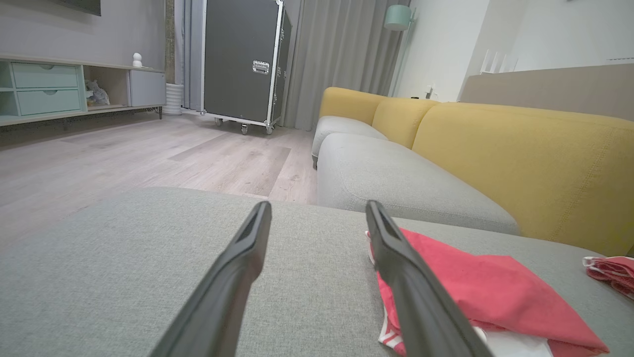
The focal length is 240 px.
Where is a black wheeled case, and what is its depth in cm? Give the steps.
Position in the image: (240, 60)
Opposite edges: (201, 57), (280, 70)
Size in pixels = √((280 - 201)² + (70 - 57)²) = 80 px
True size ≈ 77.3 cm
Depth = focal length × true size / size in pixels = 240 × 77.3 / 80 = 231.9 cm
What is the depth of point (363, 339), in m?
0.208
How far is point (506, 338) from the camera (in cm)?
22.8
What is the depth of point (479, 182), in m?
0.954
